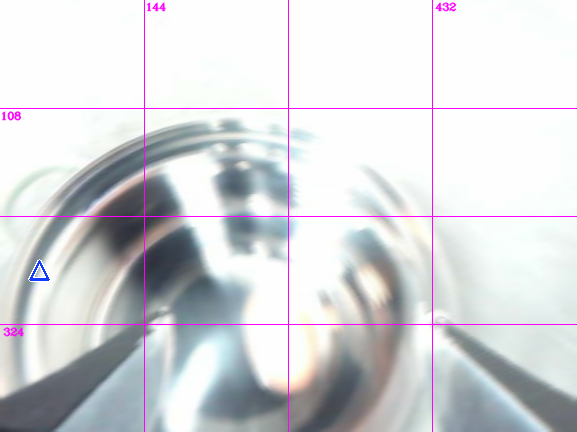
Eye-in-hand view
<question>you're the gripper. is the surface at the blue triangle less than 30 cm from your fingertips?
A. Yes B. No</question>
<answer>A.</answer>
